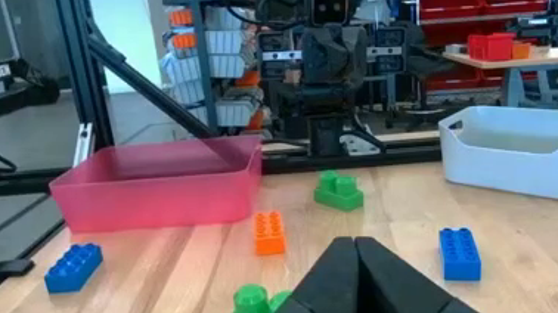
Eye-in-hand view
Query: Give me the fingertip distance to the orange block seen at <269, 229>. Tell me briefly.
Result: About 16.3 inches straight-line.
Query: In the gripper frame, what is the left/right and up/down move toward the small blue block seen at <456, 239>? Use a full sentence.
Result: The gripper should go 5.2 inches to the right and 6.5 inches down.
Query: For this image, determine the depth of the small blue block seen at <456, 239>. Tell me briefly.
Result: 18.1 inches from the camera.
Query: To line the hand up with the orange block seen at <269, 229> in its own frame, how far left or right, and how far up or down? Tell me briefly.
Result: Shift 2.0 inches to the left and 7.2 inches down.
